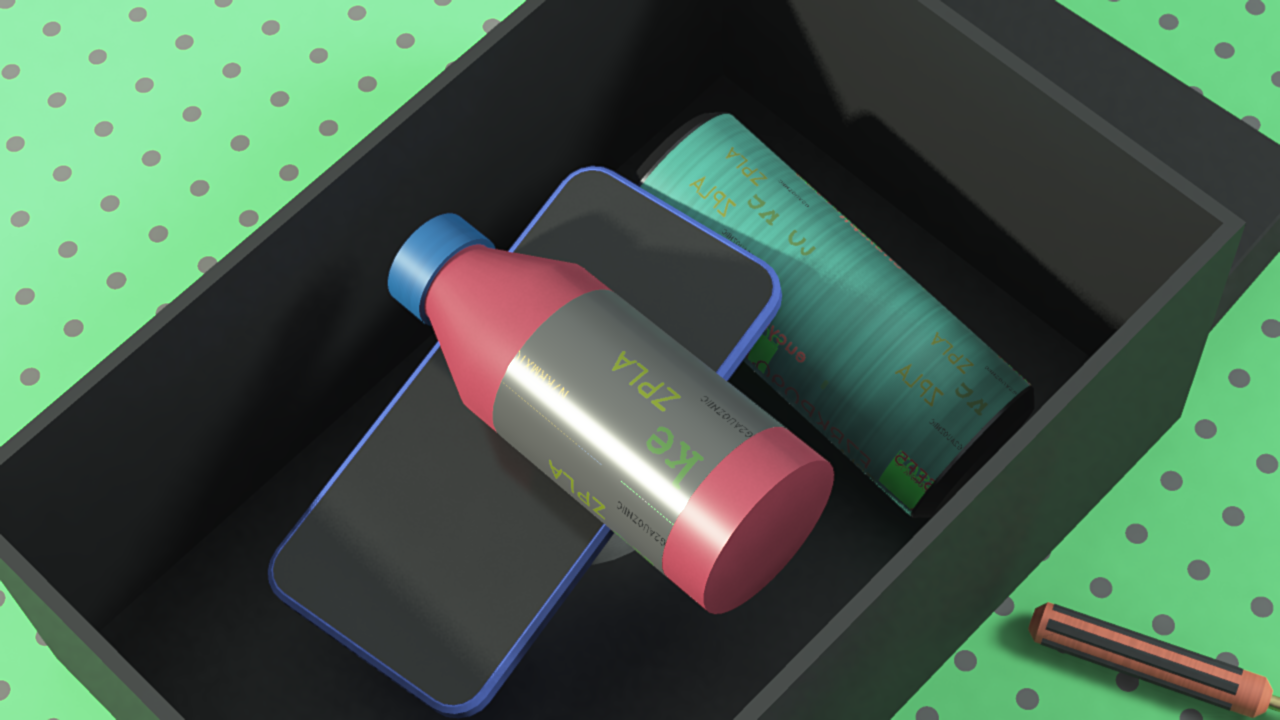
Q: Kindly provide the distance between the can at (847, 322) and the phone at (468, 510). Report lengths in mm.
A: roughly 124 mm
Q: Measure the bottle at (616, 412) to the screwdriver at (1152, 660), straight line. Report lengths in mm.
A: Around 193 mm, point to point.
Q: What's the depth to the phone at (468, 510) (mm)?
A: Somewhere near 697 mm.
Q: In this picture, how far from the camera is the bottle at (616, 412) (mm)?
A: It's roughly 645 mm from the lens.
Q: Report the depth value at the screwdriver at (1152, 660). Report lengths in mm.
A: That's 726 mm.
